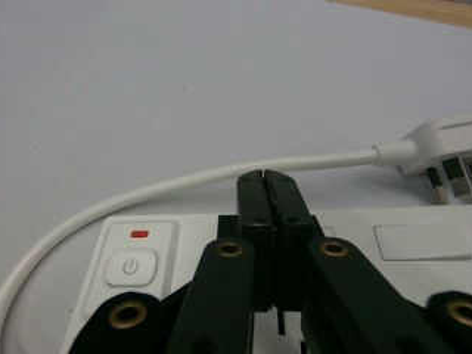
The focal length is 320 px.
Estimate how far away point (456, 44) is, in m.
0.233
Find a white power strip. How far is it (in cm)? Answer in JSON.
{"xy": [471, 248], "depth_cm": 10.8}
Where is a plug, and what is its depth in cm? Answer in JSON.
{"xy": [452, 140], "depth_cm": 13.1}
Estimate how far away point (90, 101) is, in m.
0.231
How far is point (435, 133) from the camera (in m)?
0.133
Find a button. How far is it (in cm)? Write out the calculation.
Location: (130, 270)
Edges: (106, 269), (155, 269)
Size in the image = 155 - 106 = 49 px
True size ≈ 1.8 cm
Depth = focal length * true size / size in the image = 320 * 1.8 / 49 = 11.8 cm
